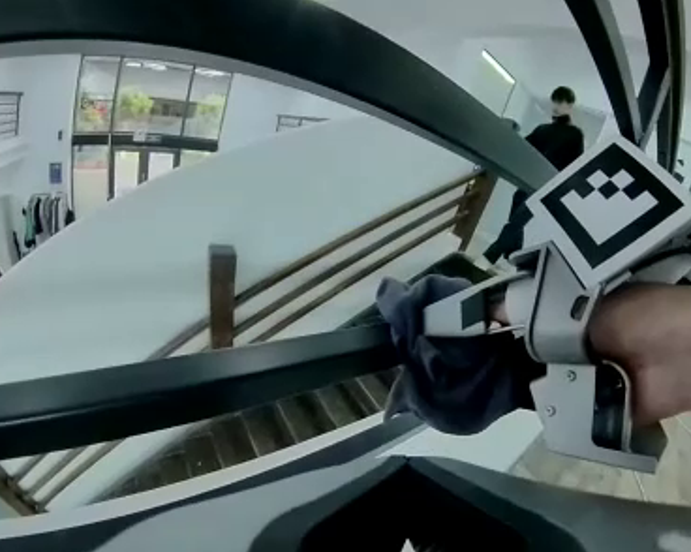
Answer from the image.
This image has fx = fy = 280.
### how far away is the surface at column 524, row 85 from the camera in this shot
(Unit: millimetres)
The surface at column 524, row 85 sits about 3148 mm away.

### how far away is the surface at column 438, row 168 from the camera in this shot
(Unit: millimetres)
The surface at column 438, row 168 sits about 2008 mm away.

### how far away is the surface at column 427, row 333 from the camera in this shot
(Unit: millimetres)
The surface at column 427, row 333 sits about 208 mm away.

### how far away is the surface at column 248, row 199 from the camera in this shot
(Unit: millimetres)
The surface at column 248, row 199 sits about 1536 mm away.

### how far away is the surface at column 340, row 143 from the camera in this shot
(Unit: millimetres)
The surface at column 340, row 143 sits about 1627 mm away.

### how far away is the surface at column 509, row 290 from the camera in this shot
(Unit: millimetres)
The surface at column 509, row 290 sits about 148 mm away.

